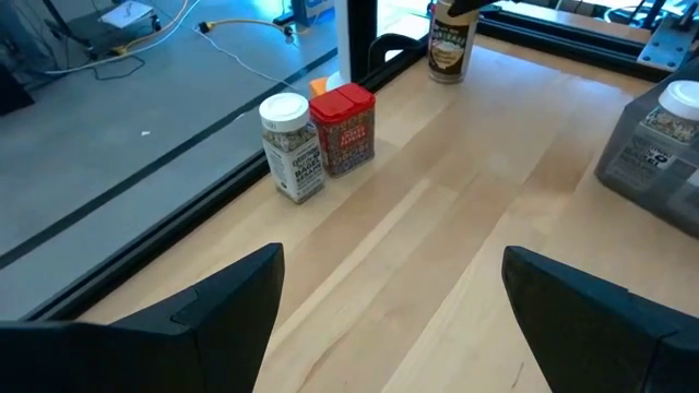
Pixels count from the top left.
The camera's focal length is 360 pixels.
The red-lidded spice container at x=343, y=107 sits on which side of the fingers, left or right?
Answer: For the red-lidded spice container at x=343, y=107, it's left.
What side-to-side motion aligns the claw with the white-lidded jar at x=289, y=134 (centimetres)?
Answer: Roughly 6.8 centimetres to the left.
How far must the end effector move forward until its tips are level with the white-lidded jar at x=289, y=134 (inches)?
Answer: 8.8 inches ahead.
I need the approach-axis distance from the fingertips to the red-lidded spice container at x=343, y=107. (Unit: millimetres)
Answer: Roughly 273 millimetres ahead of the tips.
